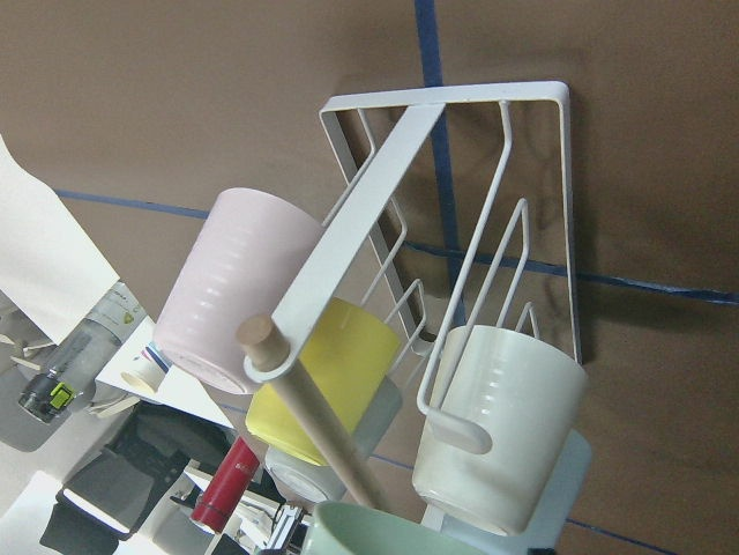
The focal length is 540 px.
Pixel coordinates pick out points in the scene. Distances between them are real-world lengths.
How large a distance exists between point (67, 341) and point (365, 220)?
0.738 m

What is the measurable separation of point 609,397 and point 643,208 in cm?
18.7

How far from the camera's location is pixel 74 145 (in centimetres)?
44.4

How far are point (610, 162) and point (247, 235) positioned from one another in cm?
18.1

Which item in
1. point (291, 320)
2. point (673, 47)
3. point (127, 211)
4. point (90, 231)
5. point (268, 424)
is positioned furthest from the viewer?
point (90, 231)

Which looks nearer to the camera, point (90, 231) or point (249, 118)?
point (249, 118)

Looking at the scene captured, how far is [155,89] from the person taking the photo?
1.172ft

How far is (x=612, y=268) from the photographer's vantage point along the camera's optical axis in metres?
0.318

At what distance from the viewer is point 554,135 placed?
10.61 inches

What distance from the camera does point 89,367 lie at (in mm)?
792

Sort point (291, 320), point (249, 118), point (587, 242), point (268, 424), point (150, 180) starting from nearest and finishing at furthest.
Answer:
point (291, 320), point (268, 424), point (587, 242), point (249, 118), point (150, 180)

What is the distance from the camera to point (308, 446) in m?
0.274

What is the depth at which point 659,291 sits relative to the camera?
12.42 inches

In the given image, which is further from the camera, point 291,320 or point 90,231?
point 90,231

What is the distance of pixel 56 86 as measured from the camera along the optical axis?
39.5cm

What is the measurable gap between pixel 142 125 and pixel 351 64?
0.615ft

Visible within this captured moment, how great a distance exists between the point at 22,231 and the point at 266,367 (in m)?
0.890

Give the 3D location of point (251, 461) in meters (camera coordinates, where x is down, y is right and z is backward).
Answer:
(0.328, -0.216, -0.974)

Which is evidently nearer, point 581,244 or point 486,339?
point 486,339

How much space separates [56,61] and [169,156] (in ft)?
0.315

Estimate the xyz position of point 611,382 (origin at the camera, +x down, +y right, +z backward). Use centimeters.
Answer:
(7.5, 17.8, -39.6)

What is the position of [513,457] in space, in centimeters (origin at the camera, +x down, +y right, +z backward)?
(7.8, 6.3, -23.7)

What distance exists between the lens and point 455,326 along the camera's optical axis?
42.2cm
